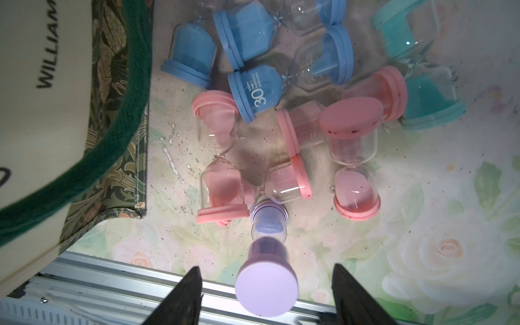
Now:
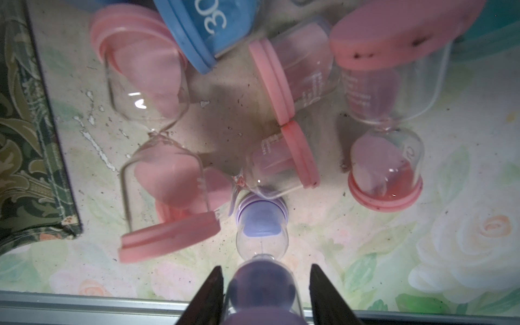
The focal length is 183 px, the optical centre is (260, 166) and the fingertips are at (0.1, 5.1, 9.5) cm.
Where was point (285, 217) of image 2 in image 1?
[286, 220]
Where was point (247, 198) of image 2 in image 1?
[262, 203]
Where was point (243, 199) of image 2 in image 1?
[259, 203]
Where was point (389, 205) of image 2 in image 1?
[357, 216]
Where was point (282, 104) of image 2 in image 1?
[292, 145]
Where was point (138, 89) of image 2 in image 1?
[213, 132]
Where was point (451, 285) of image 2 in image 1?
[418, 294]
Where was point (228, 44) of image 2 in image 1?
[264, 111]
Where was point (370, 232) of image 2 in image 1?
[351, 240]
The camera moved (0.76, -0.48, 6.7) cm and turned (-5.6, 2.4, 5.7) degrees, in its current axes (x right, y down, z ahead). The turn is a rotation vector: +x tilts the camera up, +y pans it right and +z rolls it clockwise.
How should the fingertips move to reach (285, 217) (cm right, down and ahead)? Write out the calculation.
Match in image 1: (286, 220)
Lens distortion: small, but non-square pixels can throw off triangulation
Depth: about 14.6 cm
Right of the camera: about 2.0 cm
Down from the camera: about 3.8 cm
Offset = (right, down, depth) - fingertips = (2.0, 3.8, 14.6) - (0.1, 5.1, 9.5) = (1.9, -1.3, 5.1) cm
Between the fingers? no
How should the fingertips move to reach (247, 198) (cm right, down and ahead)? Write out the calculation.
Match in image 1: (262, 203)
Lens distortion: small, but non-square pixels can throw off triangulation
Depth: about 14.0 cm
Right of the camera = (x - centre x) * depth / focal length = (247 - 260) * 14.0 / 183 = -1.0 cm
Down from the camera = (y - centre y) * depth / focal length = (198 - 166) * 14.0 / 183 = 2.4 cm
Offset = (right, down, depth) - fingertips = (-1.0, 2.4, 14.0) - (0.1, 5.1, 9.5) = (-1.1, -2.7, 4.5) cm
Between the fingers? no
